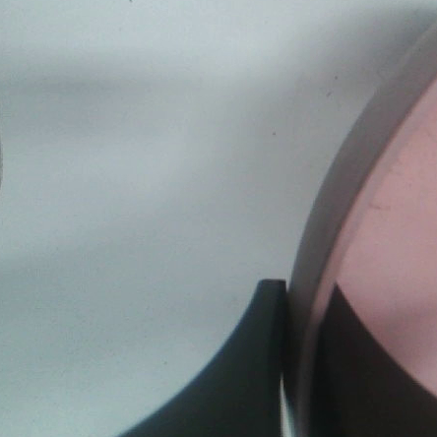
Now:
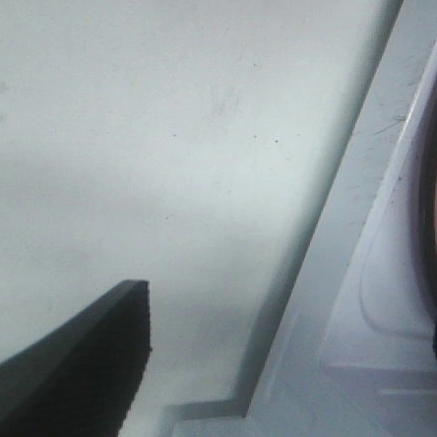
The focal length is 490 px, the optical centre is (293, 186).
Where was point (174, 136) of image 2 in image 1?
out of view
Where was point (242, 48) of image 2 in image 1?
out of view
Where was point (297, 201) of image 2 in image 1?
out of view
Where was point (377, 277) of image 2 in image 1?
out of view
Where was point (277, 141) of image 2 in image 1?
out of view
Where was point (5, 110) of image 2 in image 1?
out of view
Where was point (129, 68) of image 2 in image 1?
out of view
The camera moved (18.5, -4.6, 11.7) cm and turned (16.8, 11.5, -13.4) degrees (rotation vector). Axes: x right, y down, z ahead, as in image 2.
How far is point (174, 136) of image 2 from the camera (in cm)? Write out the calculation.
Match in image 1: out of view, so can't triangulate
Depth by eye ≈ 19.3 cm
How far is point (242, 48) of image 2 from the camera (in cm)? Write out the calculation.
Match in image 1: out of view, so can't triangulate
Depth by eye ≈ 19.8 cm
